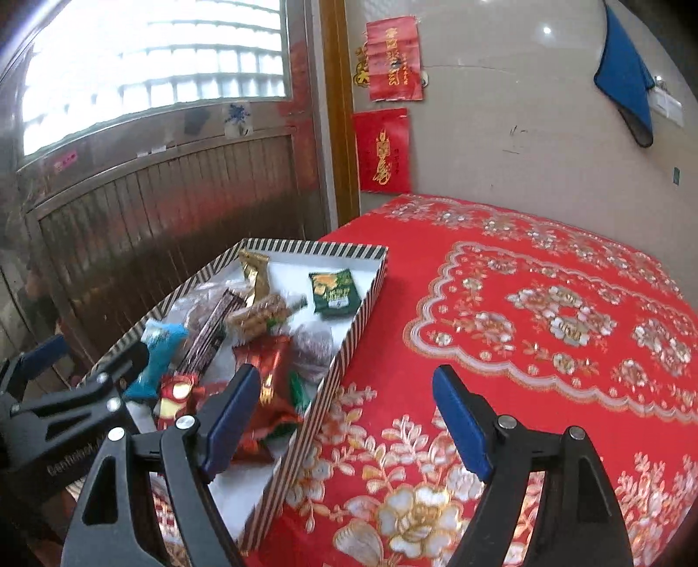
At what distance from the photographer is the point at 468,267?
0.35 metres

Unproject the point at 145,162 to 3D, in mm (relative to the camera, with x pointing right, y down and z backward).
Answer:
(-335, -222, -314)

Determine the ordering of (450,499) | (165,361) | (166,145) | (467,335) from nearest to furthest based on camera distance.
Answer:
(450,499) < (165,361) < (467,335) < (166,145)

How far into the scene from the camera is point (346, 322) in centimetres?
26.6

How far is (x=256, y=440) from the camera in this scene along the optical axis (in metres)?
0.15

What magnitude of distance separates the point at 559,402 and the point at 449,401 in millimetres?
161

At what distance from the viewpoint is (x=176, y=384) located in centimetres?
17.0

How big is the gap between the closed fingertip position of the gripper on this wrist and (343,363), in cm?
7.6

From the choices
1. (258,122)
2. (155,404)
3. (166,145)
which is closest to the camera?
(155,404)

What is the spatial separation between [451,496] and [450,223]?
0.48 m

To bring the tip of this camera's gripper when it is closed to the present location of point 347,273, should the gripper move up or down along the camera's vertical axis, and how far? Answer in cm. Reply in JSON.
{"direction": "up", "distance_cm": 6.3}

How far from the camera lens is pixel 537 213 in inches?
21.86

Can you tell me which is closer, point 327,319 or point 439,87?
point 327,319

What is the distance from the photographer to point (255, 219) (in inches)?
22.77

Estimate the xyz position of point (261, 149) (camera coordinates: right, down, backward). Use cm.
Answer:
(-19.2, -32.8, -52.5)

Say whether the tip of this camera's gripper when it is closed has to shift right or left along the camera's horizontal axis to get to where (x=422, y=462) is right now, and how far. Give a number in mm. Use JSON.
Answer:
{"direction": "right", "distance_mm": 49}

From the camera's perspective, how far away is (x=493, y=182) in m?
0.59

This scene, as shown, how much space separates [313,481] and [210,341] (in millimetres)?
143

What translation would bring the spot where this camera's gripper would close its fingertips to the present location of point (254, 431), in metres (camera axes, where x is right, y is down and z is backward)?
(-0.058, 0.049, -0.016)

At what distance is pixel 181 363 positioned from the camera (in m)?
0.19

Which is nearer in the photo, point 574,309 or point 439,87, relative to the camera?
point 574,309

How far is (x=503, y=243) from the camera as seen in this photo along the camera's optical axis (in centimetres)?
41.1

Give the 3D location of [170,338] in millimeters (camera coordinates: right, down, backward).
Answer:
(-147, 36, -189)

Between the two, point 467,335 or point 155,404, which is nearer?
point 155,404

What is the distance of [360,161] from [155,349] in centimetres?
76.9

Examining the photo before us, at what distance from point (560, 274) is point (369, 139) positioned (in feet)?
2.09

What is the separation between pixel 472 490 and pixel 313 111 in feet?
2.68
